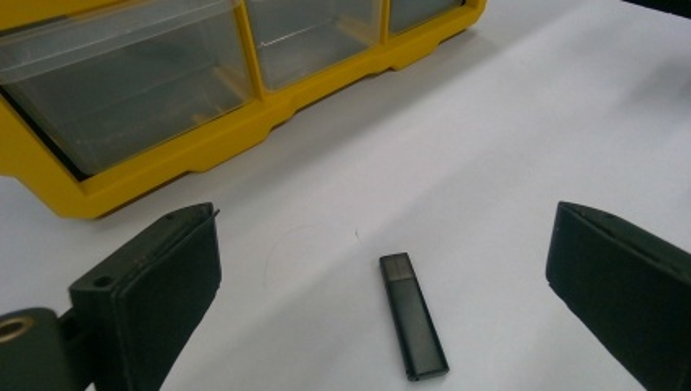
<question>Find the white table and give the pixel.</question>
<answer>(523,147)</answer>
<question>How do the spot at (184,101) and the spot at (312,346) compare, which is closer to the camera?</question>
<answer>the spot at (312,346)</answer>
